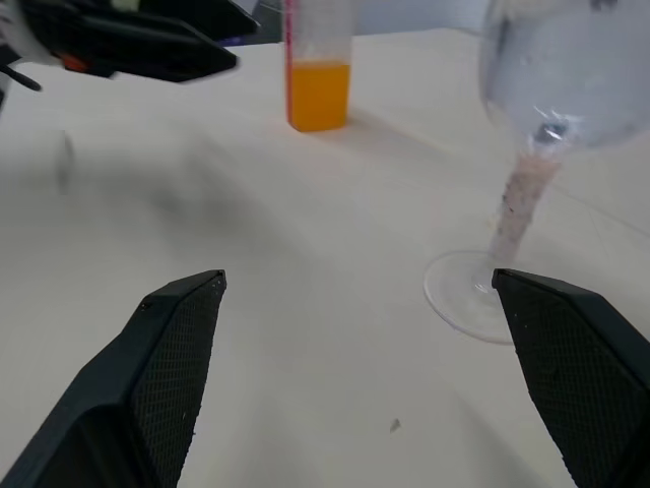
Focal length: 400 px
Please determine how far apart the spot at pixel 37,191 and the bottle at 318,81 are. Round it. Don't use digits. Twenty-four centimetres
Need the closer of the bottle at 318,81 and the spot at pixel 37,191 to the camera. The spot at pixel 37,191
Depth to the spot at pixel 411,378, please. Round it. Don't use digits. Seventeen centimetres
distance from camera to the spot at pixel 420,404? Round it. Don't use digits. Sixteen centimetres
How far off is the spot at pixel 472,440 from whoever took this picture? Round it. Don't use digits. Fifteen centimetres
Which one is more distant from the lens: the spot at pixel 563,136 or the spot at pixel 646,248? The spot at pixel 646,248
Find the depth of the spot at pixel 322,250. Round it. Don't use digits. Twenty-four centimetres
